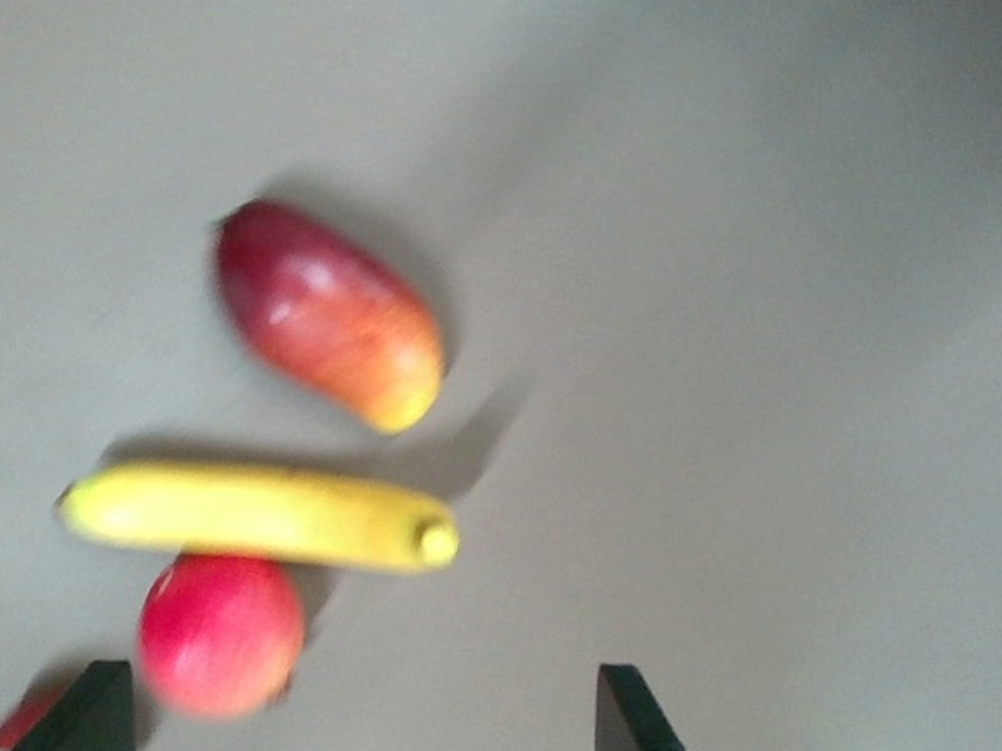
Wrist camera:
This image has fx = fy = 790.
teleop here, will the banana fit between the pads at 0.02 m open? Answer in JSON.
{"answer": false}
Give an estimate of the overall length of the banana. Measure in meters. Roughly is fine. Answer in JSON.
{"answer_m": 0.19}
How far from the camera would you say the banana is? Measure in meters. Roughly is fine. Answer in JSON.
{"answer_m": 0.37}
